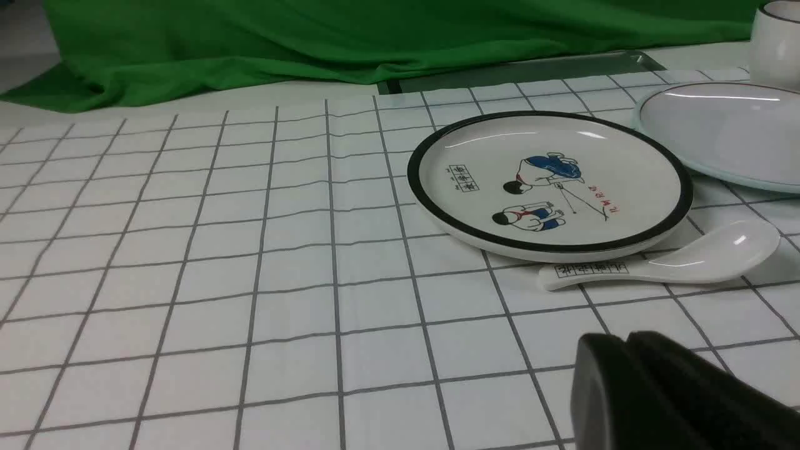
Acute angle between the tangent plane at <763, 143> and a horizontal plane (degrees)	6
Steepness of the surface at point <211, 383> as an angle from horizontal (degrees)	0
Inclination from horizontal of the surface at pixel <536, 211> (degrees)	0
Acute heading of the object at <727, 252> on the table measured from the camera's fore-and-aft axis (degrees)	84
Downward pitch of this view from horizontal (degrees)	36
